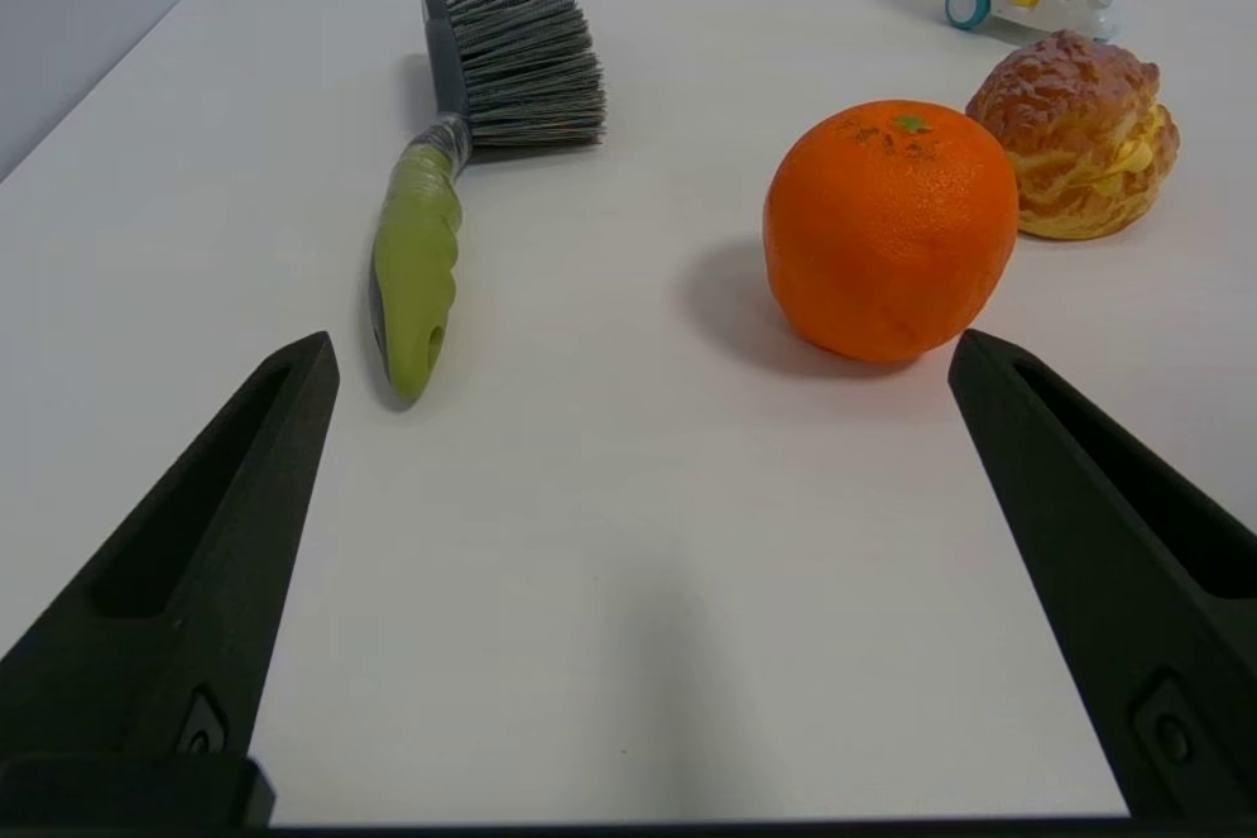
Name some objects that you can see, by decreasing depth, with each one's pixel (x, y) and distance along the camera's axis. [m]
brown cream puff: [1085, 133]; 0.283 m
orange fruit: [888, 226]; 0.217 m

